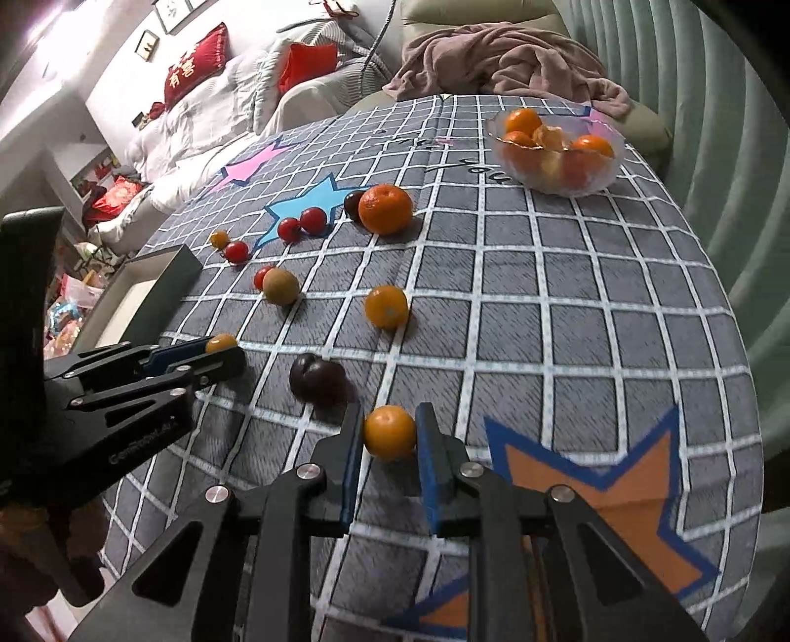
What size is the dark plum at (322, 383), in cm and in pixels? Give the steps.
True span ~ 2.9 cm
Edge pixels: (290, 370), (345, 392)
Apparent span = sqrt((345 - 290)**2 + (392 - 370)**2) = 59 px
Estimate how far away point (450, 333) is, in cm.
15.4
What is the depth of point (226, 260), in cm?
26.5
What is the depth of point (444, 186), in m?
0.235
